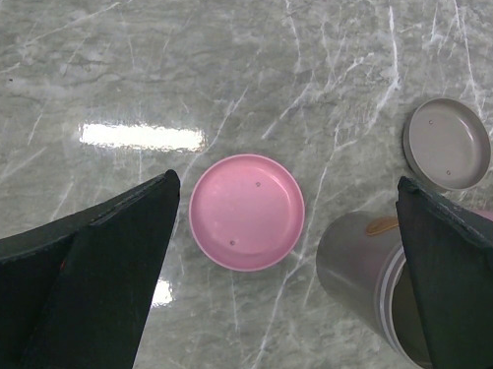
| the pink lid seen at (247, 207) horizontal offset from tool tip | 51 mm left. |
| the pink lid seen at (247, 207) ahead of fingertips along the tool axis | 113 mm. |
